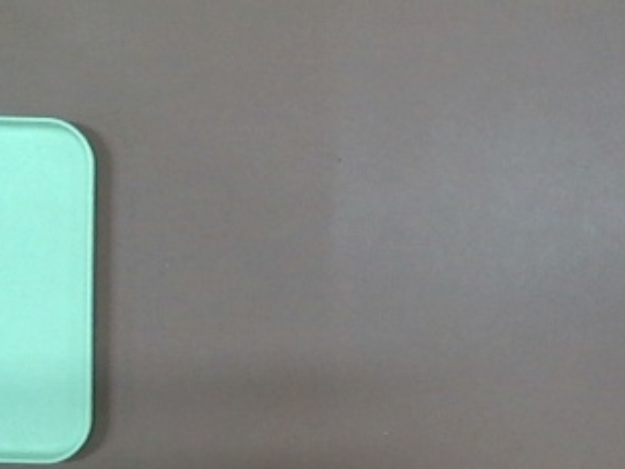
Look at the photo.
Compute the depth of point <506, 11> in camera coordinates. In inches, please.
Depth: 23.9 in.

Give me the depth of point <70, 187>. In inches, please.
Depth: 25.4 in.

Can you tell how far point <366, 435> is from the camera? In inches, please.
Maybe 23.9 in.

What depth would a depth sensor at the camera report for point <536, 384>? In inches, please.
It's roughly 23.2 in from the lens.

